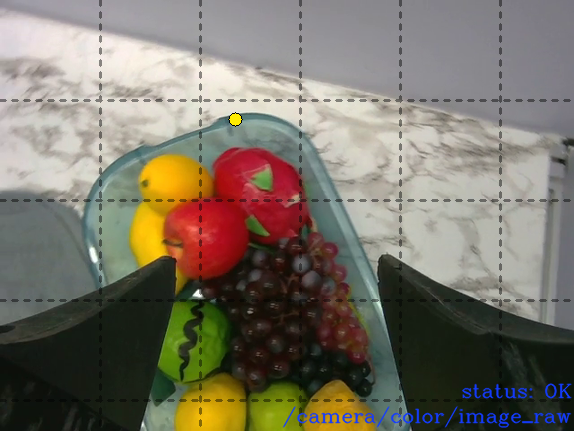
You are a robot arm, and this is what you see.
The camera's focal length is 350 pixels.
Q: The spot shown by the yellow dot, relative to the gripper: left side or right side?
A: left
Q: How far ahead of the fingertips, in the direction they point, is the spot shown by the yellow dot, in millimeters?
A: 236
